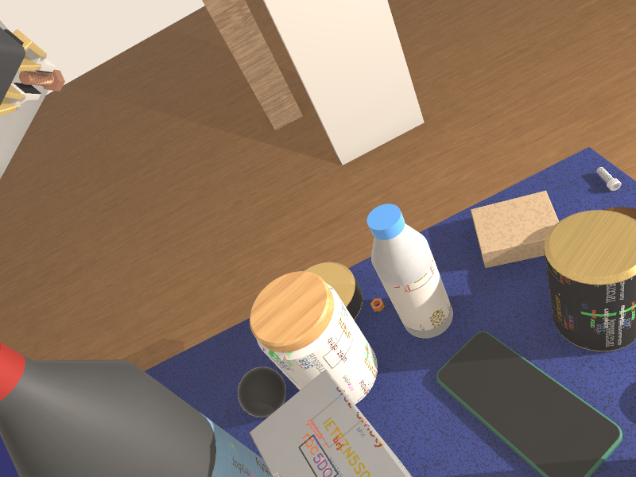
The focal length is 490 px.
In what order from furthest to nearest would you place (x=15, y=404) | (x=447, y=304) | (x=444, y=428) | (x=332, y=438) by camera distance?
(x=447, y=304) > (x=444, y=428) > (x=332, y=438) > (x=15, y=404)

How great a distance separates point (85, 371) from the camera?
28.1cm

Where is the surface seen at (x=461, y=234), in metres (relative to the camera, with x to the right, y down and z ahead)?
(0.168, -0.004, 0.580)

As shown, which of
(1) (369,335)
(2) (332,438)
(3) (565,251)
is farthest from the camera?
(1) (369,335)

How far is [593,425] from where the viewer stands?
393 millimetres

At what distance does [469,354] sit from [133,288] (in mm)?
1805

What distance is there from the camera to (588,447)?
15.14 inches

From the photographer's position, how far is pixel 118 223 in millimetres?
2429

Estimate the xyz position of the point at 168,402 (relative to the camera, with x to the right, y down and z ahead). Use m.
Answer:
(-0.095, 0.104, 0.312)

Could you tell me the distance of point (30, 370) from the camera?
257 mm

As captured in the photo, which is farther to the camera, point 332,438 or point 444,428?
point 444,428

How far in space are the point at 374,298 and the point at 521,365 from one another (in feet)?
0.58

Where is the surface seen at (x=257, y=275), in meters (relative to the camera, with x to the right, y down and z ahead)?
(-0.221, 0.134, 1.796)

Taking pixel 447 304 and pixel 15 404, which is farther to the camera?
pixel 447 304

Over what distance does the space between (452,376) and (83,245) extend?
7.670 feet

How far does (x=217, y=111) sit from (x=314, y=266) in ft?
7.92

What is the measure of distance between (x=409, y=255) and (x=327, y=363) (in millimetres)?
118

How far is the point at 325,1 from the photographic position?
5.245 feet

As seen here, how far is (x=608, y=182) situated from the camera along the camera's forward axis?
0.54 metres

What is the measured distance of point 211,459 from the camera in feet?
1.09

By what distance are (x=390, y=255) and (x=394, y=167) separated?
1.50 meters

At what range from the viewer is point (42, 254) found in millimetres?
2528
